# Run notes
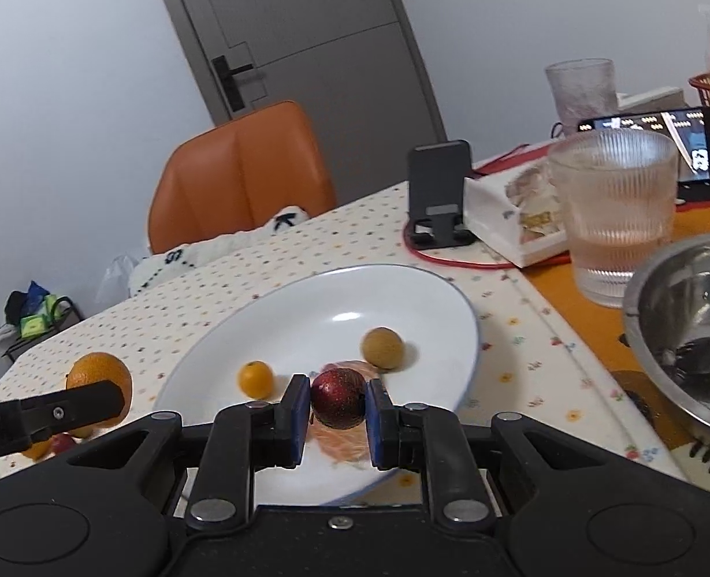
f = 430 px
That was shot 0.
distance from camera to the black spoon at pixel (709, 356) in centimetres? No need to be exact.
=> About 16 centimetres.
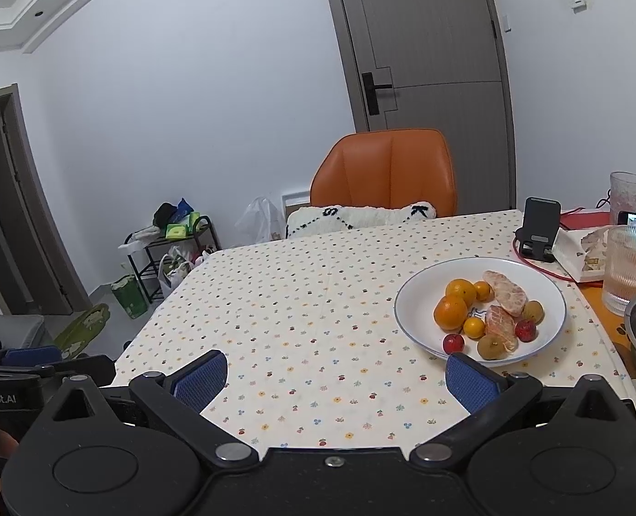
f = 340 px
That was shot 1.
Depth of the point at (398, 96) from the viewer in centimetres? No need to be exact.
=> About 164 centimetres.
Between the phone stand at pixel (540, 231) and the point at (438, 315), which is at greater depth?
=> The phone stand at pixel (540, 231).
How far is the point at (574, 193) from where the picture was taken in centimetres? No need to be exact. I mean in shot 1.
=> About 106 centimetres.
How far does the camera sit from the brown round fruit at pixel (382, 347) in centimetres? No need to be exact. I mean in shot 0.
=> About 25 centimetres.
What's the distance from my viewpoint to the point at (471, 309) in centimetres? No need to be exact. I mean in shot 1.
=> About 40 centimetres.
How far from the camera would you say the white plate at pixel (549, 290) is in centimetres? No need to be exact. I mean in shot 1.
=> About 34 centimetres.
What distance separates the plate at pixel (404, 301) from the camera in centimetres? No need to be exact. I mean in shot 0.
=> About 29 centimetres.
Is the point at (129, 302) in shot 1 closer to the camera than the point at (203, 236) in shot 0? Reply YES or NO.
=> NO.
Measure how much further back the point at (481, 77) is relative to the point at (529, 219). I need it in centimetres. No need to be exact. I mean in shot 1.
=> About 101 centimetres.
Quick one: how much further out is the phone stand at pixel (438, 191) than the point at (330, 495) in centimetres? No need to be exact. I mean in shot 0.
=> About 21 centimetres.
